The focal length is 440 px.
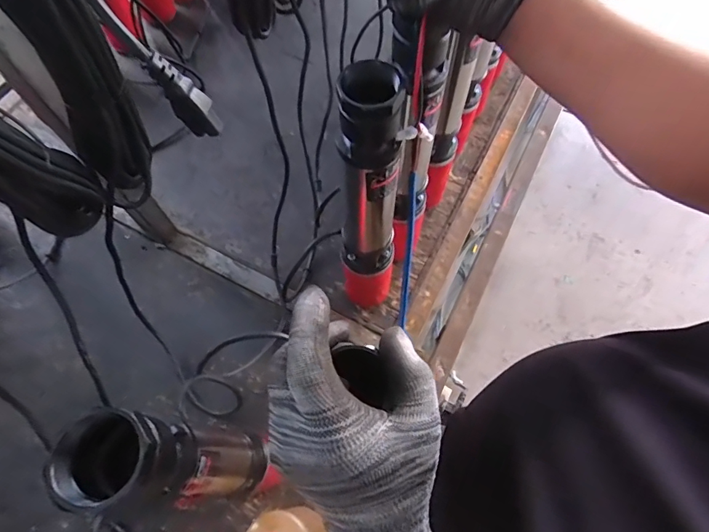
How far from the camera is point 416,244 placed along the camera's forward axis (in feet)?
2.594

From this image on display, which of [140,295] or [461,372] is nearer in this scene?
[140,295]

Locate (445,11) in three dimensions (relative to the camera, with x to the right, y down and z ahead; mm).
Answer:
(77, -214, 370)

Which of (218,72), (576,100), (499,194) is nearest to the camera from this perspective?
(576,100)

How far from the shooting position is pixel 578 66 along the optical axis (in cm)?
36.2

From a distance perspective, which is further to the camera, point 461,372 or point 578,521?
point 461,372

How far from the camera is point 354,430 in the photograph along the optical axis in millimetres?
231

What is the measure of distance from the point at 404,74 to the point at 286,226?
42.1 centimetres

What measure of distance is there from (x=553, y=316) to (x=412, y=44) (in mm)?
1411

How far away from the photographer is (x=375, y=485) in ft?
0.779

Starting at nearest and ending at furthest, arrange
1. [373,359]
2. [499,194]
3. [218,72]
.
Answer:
[373,359], [218,72], [499,194]

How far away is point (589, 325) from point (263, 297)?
1.275 metres

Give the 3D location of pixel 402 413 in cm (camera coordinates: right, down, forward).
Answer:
(2.7, 8.4, 25.1)

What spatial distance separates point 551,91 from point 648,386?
25.4cm

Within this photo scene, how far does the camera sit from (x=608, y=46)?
1.130ft

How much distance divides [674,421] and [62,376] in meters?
0.800

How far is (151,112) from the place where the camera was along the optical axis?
91.8cm

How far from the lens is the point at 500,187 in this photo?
1832mm

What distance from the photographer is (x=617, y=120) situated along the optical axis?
0.372 meters

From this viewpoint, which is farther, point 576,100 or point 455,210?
point 455,210

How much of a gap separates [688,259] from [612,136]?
5.210 ft

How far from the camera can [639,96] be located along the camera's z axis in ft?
1.155

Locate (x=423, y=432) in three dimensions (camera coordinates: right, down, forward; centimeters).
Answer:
(3.9, 9.5, 25.1)
